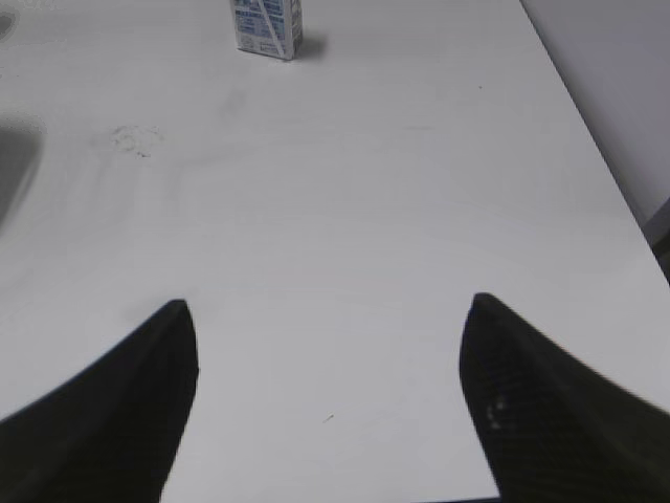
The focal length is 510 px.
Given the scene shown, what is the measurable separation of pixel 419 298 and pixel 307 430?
12.0 centimetres

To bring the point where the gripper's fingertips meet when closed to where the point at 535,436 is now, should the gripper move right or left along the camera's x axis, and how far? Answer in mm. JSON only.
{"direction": "right", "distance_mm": 34}

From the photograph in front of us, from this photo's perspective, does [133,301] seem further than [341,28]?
No

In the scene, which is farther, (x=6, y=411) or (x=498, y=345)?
(x=6, y=411)

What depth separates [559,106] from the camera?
1.647 ft

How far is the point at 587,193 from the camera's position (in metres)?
0.432

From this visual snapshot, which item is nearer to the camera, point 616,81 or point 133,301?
point 133,301

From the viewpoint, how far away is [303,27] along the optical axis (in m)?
0.596

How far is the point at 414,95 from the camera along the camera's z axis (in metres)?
0.515

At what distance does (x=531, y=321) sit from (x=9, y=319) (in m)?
0.367

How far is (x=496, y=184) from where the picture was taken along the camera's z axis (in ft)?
1.438

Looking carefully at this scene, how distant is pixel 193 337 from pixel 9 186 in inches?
16.47

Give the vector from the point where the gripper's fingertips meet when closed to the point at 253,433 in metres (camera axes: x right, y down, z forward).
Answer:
(-0.050, 0.097, 0.194)

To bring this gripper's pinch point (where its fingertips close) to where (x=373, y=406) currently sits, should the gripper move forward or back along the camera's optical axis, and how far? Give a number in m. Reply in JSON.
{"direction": "forward", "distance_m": 0.203}

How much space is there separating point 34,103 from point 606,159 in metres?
0.562

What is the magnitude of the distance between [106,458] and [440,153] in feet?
1.383

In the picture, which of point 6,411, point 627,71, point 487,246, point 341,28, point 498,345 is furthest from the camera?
point 341,28

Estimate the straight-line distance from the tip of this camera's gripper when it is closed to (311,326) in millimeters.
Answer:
242

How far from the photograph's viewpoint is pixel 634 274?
0.382 m

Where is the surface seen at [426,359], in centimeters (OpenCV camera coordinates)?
(5.9, 8.5, 34.2)

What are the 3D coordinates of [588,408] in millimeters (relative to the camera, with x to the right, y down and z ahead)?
(36, 25, 75)

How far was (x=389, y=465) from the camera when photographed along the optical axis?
30.2cm

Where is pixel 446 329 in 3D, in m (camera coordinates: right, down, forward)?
(0.075, 0.067, 0.355)

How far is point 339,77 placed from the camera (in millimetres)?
535

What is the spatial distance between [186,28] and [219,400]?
1.446ft

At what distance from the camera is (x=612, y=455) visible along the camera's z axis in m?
0.063

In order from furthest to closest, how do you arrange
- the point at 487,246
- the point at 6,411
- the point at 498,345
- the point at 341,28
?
1. the point at 341,28
2. the point at 487,246
3. the point at 6,411
4. the point at 498,345
